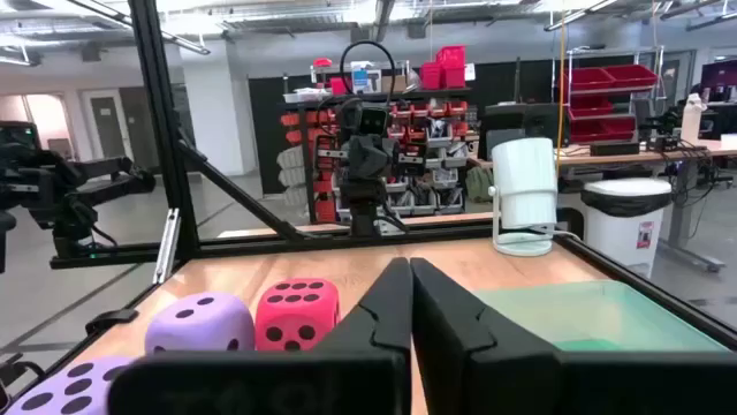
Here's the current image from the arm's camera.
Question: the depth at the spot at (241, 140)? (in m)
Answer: Close to 4.911 m.

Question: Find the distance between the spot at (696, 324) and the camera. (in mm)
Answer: Around 406 mm.

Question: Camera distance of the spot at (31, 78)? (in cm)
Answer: Roughly 424.2 cm from the viewpoint.

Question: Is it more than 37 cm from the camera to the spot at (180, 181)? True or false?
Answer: true

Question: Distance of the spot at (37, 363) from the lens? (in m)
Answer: The spot at (37, 363) sits about 0.446 m away.

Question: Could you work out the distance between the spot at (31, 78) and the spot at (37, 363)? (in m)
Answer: 5.411 m or so.

